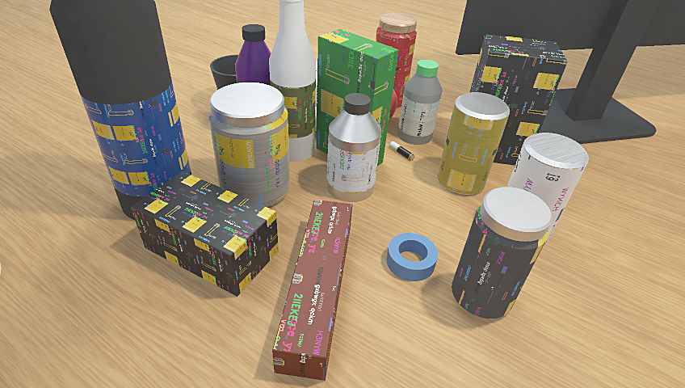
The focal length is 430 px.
Tell me how far into the scene the box at [313, 293] sits, measured from the camera. In cm, please. -> 39.9 cm.
What's the as-the-crow-flies distance from the bottle at [353, 150] to the box at [313, 293] in cm? -> 18.4 cm.
Is distance camera to the spot at [565, 132] smaller than 30 cm? (Y/N) -> N.
